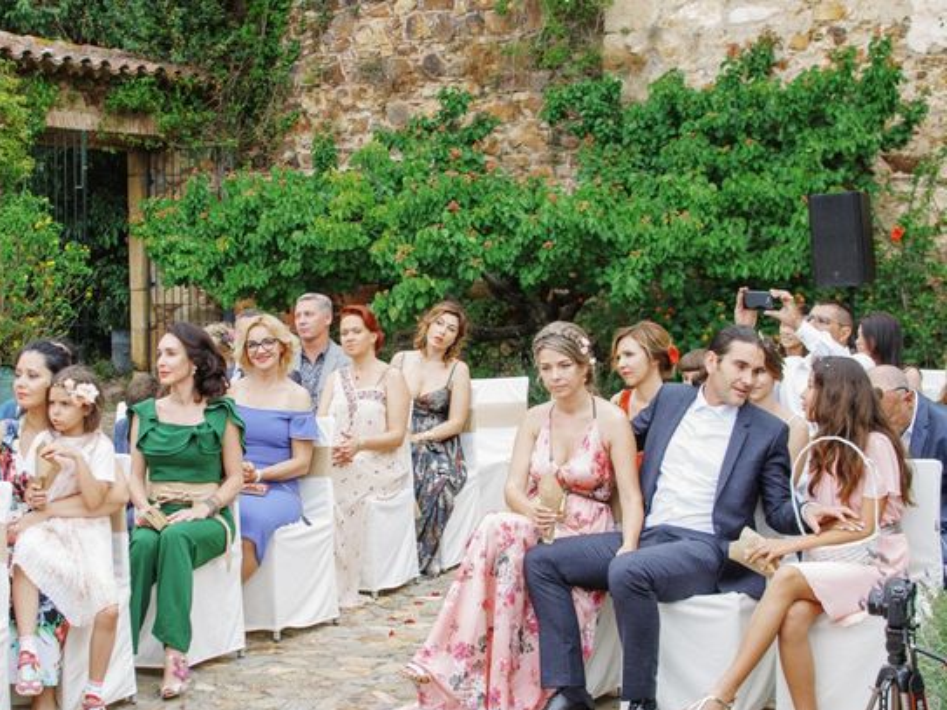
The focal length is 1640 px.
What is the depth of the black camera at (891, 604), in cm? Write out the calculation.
Edges: (897, 577), (897, 630)
Actual span ~ 14.5 cm
Span in the image = 630 - 577 = 53 px
Distance from the camera = focal length * actual span / span in the image = 1640 * 14.5 / 53 = 448.7 cm
